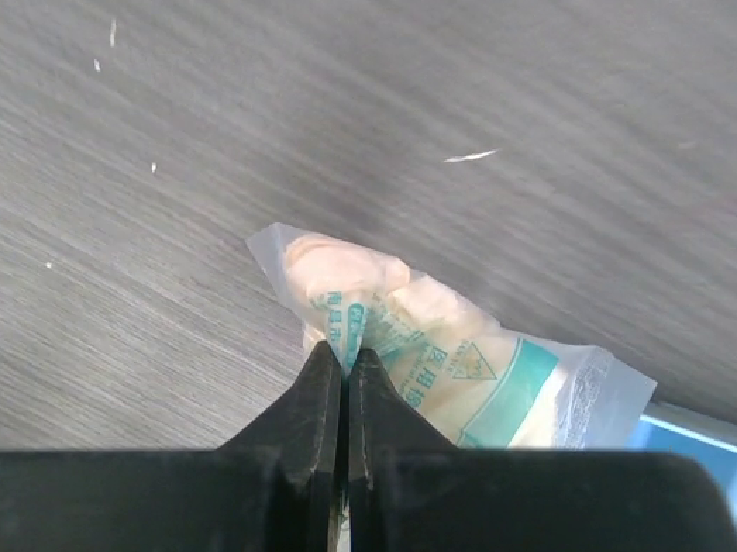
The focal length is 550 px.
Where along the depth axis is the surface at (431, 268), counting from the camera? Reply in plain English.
The surface at (431, 268) sits about 11.2 in away.
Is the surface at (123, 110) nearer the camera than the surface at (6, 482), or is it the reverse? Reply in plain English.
The surface at (6, 482) is nearer.
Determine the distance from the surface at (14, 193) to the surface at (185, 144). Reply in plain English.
roughly 3.5 in
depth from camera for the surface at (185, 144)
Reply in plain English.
10.7 in, roughly.
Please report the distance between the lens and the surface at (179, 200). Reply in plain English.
The camera is 10.8 in from the surface at (179, 200).
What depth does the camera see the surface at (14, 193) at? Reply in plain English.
Its depth is about 10.6 in.
